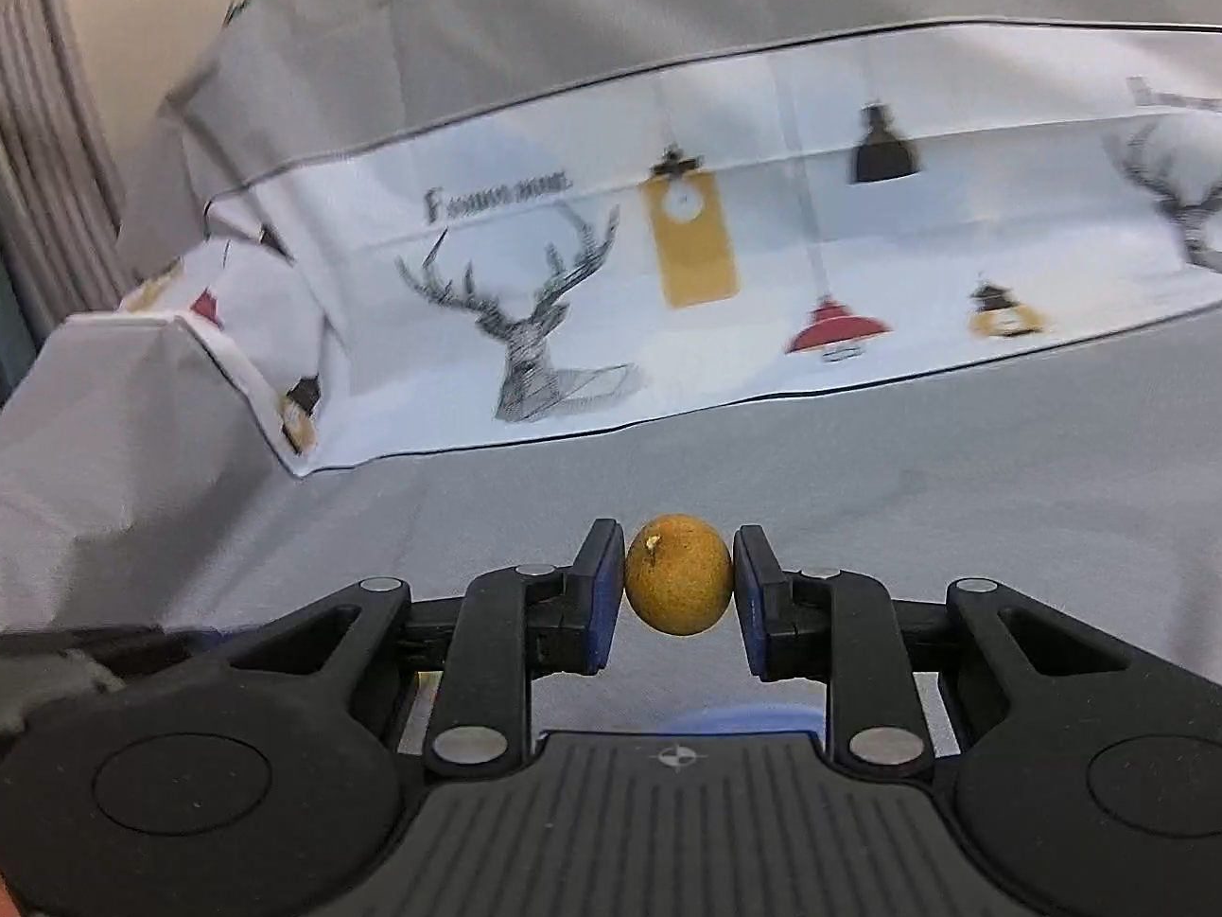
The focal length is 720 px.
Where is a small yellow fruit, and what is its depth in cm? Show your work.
Pixel: (678, 573)
Edge pixels: (679, 514), (679, 636)
Span in pixels = 636 - 514 = 122 px
True span ~ 2.4 cm
Depth = focal length * true span / span in pixels = 720 * 2.4 / 122 = 14.2 cm
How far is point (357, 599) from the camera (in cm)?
8.7
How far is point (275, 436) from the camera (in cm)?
52.5
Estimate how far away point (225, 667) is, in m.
0.06
